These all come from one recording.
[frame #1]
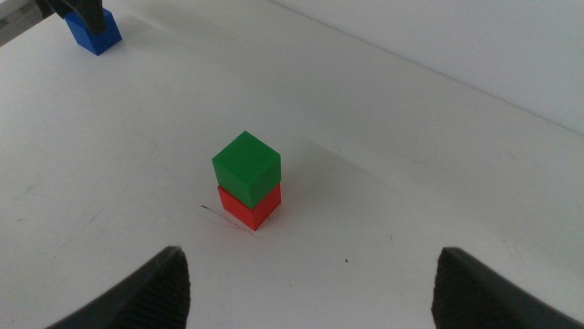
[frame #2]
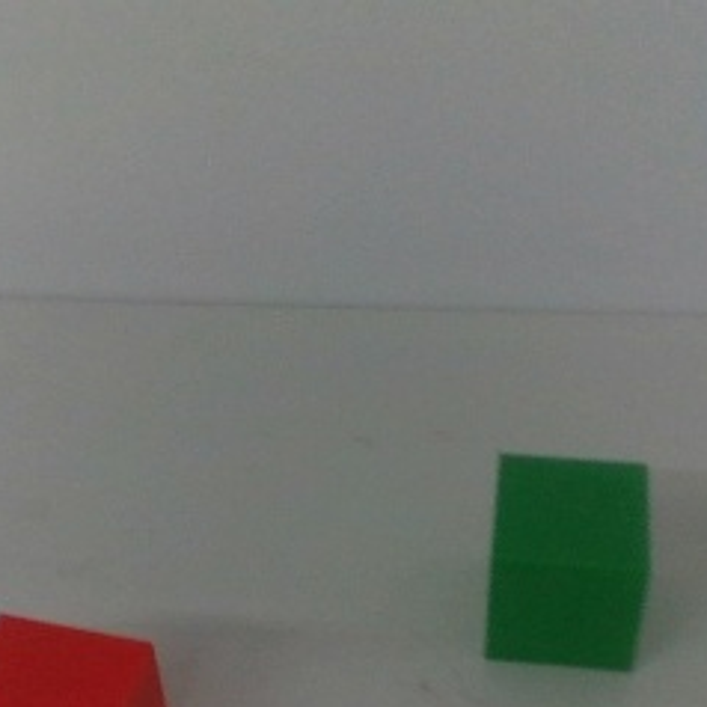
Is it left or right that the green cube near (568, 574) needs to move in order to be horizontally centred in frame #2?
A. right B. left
B
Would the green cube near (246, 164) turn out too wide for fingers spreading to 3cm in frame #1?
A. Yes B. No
A
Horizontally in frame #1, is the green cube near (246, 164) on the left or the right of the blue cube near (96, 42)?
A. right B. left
A
